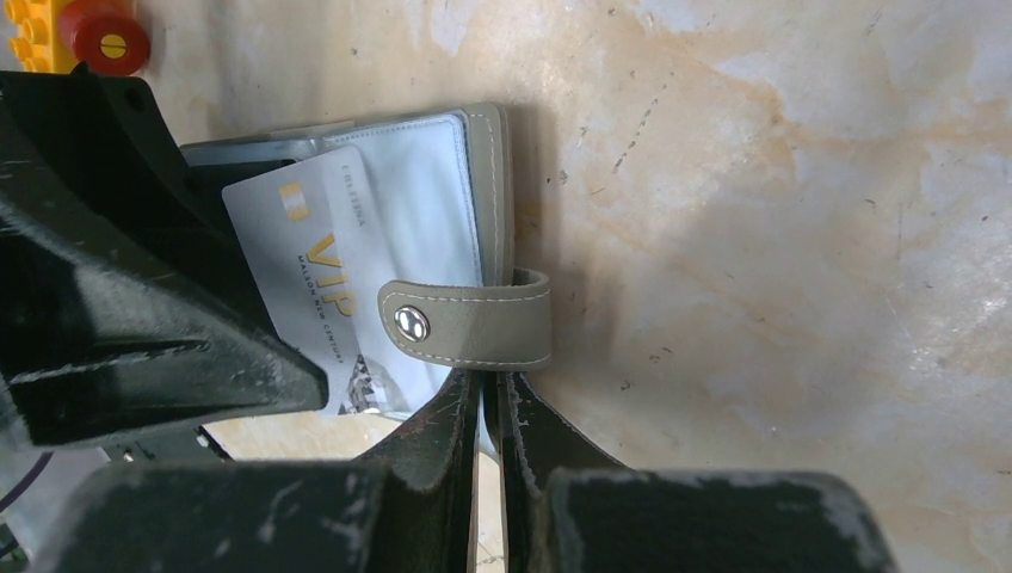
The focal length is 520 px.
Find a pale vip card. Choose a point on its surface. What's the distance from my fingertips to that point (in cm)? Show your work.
Where the fingertips would meet: at (492, 361), depth ≈ 14.9 cm
Pale vip card: at (276, 203), depth ≈ 16.0 cm
Forward = object depth − fingertip depth = 16.0 − 14.9 = 1.1 cm
Right of the fingertips ≈ -6.8 cm
Down from the fingertips ≈ -4.7 cm
Distance = √(forward² + right² + down²) = √(1.1² + (-6.8)² + (-4.7)²) = 8.3 cm
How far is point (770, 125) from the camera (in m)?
0.101
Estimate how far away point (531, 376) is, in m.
0.150
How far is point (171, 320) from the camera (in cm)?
13.1
